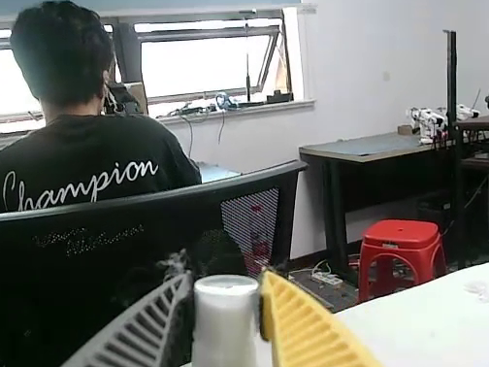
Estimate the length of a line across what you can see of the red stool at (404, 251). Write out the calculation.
True size ≈ 33.7 cm
Opposite edges: (359, 265), (441, 240)
Apparent size = √((441 − 359)² + (265 − 240)²) = 86 px
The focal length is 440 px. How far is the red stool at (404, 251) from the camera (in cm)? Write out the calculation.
Distance = focal length × true size ÷ apparent size = 440 × 33.7 ÷ 86 = 172.4 cm
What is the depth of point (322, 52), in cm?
229.7
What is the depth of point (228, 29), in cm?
218.7
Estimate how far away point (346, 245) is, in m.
2.36
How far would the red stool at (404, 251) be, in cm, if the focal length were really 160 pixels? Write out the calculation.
Distance = focal length × true size ÷ apparent size = 160 × 33.7 ÷ 86 = 62.7 cm
